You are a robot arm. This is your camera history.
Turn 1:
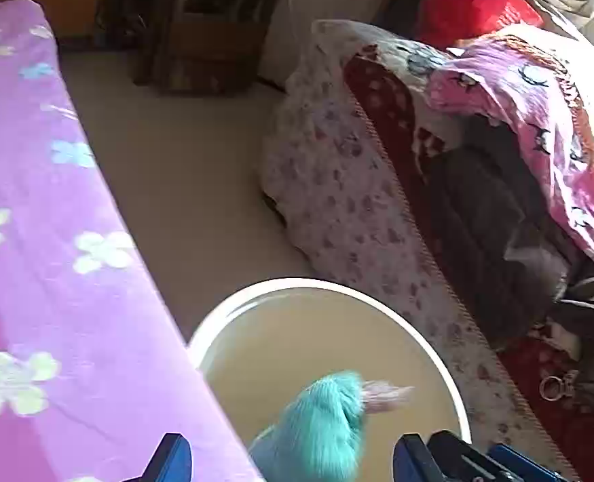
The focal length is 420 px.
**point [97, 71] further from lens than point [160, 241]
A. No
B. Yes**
B

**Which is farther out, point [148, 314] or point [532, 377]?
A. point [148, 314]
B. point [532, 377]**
B

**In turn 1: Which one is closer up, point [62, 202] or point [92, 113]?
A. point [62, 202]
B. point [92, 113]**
A

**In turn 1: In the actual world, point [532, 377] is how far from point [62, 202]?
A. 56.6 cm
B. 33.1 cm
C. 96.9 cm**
A

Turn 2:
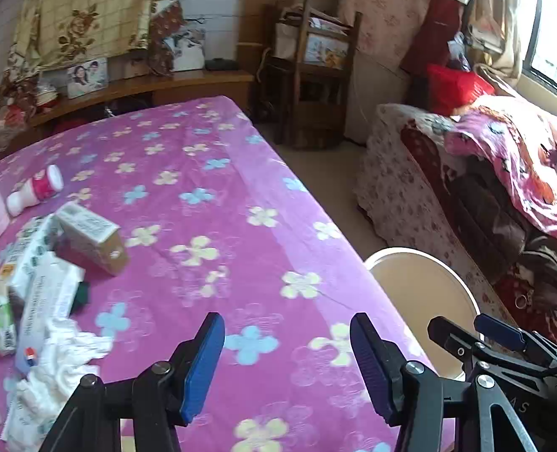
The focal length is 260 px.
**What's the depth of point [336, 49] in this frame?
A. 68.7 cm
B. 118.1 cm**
B

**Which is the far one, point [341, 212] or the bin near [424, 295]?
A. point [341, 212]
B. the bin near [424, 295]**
A

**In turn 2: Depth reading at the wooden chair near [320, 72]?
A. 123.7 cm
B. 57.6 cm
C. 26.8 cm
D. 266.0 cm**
A

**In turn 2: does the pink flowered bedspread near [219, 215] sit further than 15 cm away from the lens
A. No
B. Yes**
B

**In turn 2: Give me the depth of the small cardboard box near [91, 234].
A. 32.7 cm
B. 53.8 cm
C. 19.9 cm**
C

